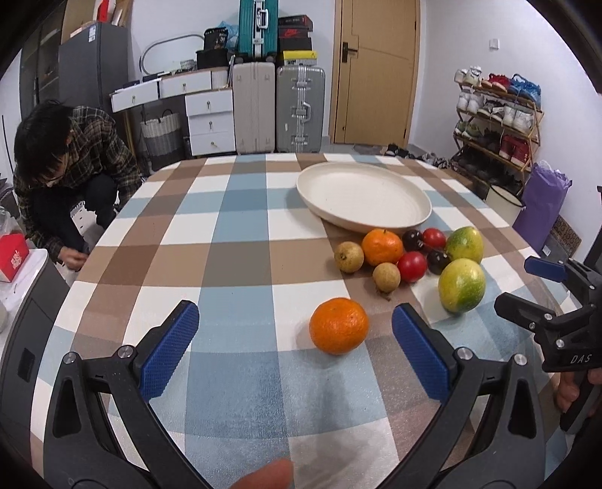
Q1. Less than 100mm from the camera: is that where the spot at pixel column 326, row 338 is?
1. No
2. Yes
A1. 1

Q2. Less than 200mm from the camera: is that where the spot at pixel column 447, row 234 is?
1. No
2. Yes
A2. 1

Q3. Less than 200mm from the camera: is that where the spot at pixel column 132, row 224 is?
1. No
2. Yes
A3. 1

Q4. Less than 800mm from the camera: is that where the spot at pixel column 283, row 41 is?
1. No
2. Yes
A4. 1

